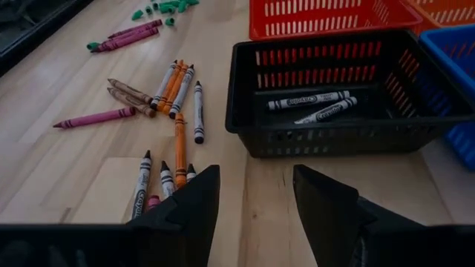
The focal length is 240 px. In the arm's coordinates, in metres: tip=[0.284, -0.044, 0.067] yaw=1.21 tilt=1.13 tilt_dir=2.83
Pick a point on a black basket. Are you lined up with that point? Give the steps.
Black basket: at (326, 89)
Where the gripper would land if it went straight down: (265, 240)
Error right in the picture ≈ 0.074 m
Error up in the picture ≈ 0.144 m
Picture right, in the arm's axes = (cos(yaw), sin(yaw)) = (cos(1.21), sin(1.21)) = (0.353, 0.936)
Picture up, in the arm's axes = (-sin(yaw), cos(yaw)) = (-0.936, 0.353)
Move = error right × picture right + error up × picture up = 0.074 × (0.353, 0.936) + 0.144 × (-0.936, 0.353) = (-0.109, 0.120) m
New position = tip + move = (0.284, -0.044) + (-0.109, 0.120) = (0.175, 0.076) m
Length of the move = √((-0.109)² + 0.120²) = 0.162 m
Lined up (within 0.02 m)? 0.162 ≥ 0.02, so no
